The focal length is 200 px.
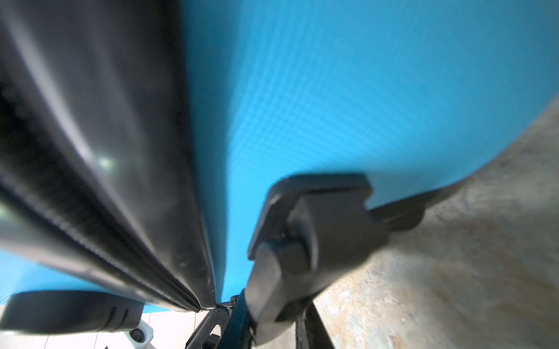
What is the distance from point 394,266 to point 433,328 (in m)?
0.025

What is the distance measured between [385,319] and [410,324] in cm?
1.5

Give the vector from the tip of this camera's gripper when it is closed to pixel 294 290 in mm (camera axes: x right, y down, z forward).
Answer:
(8, -25, -43)

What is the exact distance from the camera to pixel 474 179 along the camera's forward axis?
66 mm

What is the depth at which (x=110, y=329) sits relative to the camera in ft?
0.452

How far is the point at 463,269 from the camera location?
68mm

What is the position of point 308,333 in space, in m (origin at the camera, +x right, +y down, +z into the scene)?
(0.013, 0.046, 0.066)

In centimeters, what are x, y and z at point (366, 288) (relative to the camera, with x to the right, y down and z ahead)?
(5.7, 5.6, 11.4)

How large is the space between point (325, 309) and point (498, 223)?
0.438ft

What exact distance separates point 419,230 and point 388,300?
3.9 cm

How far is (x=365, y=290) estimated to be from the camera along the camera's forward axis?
11.6 centimetres

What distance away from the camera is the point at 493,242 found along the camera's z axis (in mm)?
61

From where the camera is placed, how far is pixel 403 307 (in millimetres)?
91

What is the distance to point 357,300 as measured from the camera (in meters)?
0.123

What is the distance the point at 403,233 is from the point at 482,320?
0.035 m

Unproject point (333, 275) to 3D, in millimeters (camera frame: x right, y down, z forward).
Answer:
(16, 21, 49)

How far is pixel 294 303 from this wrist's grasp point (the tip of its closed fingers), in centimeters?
4.1

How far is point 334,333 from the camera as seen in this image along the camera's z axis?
0.147 m

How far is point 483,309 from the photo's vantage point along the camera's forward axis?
0.063m
